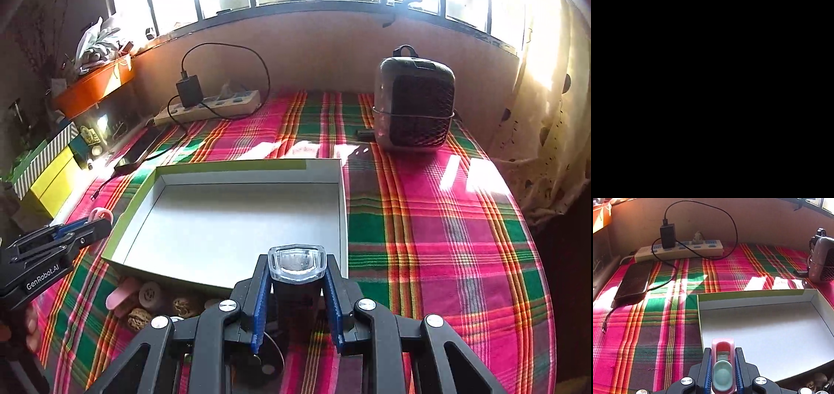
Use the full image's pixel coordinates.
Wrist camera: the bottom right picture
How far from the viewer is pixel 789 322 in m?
0.225

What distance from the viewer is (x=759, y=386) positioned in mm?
66

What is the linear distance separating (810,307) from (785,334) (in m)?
0.107

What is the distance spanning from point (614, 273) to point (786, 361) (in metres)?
0.470

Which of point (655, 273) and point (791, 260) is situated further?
point (791, 260)

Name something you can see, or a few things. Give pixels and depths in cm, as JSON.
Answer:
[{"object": "teal insert", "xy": [722, 371], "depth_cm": 9.5}, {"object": "dark phone", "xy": [633, 281], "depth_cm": 29.3}, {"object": "charger", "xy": [668, 235], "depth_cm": 37.3}, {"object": "open box", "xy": [770, 334], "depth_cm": 20.6}]

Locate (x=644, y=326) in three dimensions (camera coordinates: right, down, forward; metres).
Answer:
(-0.112, 0.046, 0.216)

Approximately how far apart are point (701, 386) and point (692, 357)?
0.385ft

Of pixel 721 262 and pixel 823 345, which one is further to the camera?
pixel 721 262

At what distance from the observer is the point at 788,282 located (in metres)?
0.319

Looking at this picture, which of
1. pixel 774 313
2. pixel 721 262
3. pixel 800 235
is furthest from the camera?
pixel 800 235

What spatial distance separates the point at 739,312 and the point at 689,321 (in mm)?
82

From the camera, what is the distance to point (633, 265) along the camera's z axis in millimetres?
360

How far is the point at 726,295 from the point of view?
9.00 inches

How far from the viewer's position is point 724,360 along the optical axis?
10.0cm

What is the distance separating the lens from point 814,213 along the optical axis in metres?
0.417

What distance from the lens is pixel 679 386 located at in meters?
0.068

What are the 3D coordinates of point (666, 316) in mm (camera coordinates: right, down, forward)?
(-77, 32, 232)
